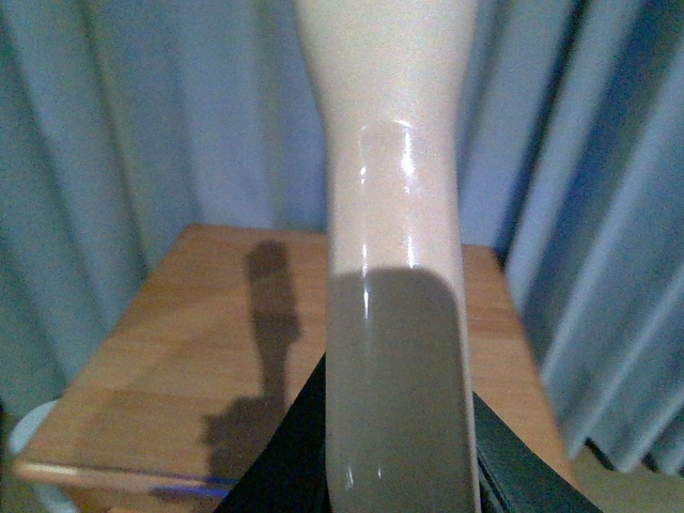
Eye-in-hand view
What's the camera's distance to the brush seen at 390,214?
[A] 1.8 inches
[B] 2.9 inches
[B]
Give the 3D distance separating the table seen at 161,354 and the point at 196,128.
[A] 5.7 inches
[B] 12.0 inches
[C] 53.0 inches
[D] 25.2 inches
[B]
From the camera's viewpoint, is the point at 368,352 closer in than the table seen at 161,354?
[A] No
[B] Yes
[B]
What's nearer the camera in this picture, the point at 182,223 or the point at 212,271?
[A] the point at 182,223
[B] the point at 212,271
[B]
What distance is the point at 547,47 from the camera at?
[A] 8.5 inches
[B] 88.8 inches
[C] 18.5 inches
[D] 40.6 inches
[C]
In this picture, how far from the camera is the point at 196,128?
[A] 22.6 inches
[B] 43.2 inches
[A]
